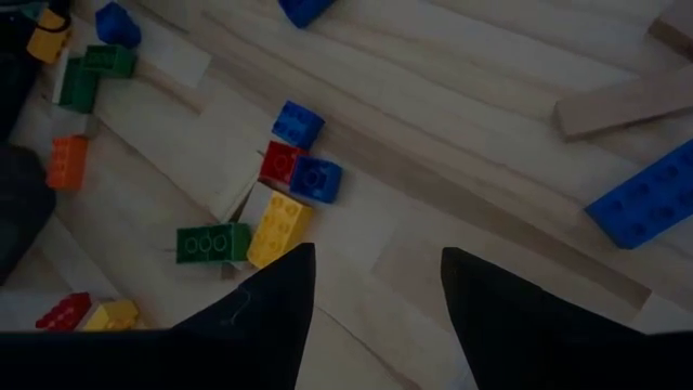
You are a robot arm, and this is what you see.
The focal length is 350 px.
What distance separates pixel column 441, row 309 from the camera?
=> 25 cm
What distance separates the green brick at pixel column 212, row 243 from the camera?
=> 29 cm
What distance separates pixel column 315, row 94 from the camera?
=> 32 cm
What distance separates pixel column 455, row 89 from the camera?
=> 27 cm
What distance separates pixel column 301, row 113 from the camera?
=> 29 cm
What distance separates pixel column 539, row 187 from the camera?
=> 24 cm
